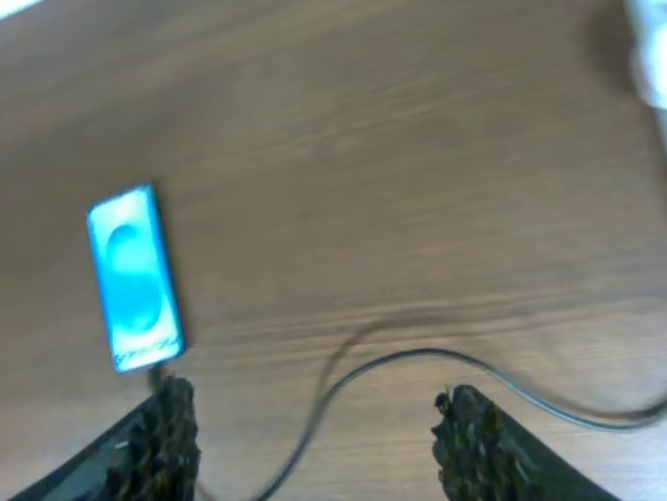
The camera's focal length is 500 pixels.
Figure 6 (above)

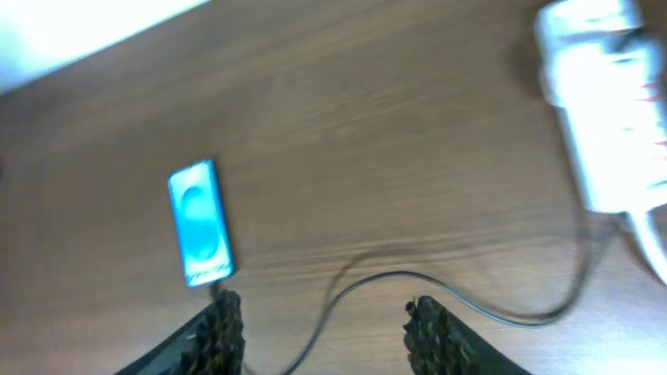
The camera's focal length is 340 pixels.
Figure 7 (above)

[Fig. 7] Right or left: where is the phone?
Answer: left
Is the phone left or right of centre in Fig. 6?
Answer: left
